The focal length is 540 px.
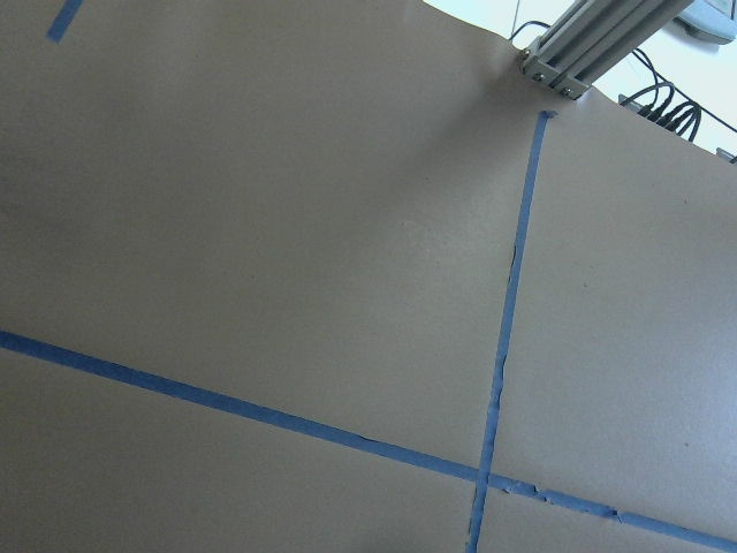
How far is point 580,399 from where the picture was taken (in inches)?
17.89

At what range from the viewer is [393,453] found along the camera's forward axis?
38.8cm

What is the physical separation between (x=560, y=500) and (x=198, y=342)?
304 mm

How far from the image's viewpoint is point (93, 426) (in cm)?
32.8

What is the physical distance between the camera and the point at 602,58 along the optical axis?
1.600 ft

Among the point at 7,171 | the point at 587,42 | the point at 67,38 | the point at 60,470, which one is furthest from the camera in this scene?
the point at 587,42

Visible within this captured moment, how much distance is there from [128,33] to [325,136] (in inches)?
6.41

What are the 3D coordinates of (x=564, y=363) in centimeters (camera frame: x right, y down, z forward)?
(16.7, 7.2, 45.8)

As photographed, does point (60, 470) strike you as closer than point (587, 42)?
Yes

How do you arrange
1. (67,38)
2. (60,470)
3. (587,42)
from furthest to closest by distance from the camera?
(587,42) → (67,38) → (60,470)

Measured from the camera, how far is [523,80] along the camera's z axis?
1.714 ft

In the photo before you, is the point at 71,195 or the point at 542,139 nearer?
the point at 71,195

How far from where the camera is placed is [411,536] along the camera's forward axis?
14.86 inches

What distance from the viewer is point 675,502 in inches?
18.15

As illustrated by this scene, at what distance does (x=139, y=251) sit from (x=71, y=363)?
83 mm

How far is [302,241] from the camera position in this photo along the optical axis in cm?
40.4

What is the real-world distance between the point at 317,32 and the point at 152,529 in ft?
1.293

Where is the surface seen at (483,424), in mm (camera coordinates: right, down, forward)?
(89, 113, 418)

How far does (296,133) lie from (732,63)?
2.482ft

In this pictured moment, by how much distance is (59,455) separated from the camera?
1.044ft

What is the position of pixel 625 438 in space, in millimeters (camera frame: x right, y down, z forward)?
(221, 136, 460)

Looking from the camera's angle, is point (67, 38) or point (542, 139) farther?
point (542, 139)

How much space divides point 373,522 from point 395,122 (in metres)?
0.316
